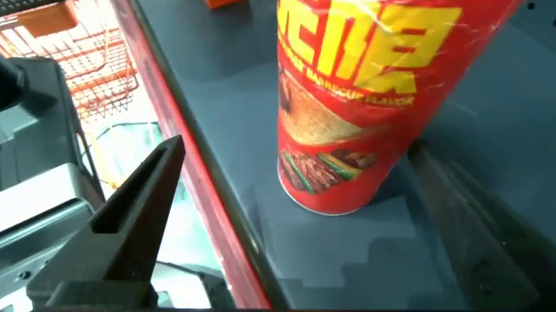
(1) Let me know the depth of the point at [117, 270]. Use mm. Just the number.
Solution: 69
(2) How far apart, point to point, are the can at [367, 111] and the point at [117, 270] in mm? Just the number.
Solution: 80
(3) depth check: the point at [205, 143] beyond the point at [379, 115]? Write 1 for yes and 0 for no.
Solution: 1
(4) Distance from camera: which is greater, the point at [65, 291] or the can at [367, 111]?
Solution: can at [367, 111]
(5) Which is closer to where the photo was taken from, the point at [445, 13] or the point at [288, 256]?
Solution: point at [445, 13]
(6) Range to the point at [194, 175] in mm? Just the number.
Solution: 207
